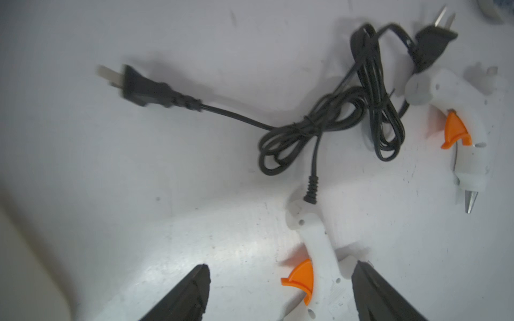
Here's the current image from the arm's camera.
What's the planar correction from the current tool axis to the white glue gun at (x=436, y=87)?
14.2 centimeters to the right; 7.4 centimeters up.
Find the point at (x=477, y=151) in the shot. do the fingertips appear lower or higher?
Lower.
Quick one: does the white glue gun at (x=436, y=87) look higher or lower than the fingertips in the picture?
Higher.
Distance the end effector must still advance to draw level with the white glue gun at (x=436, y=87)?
10.3 centimeters.
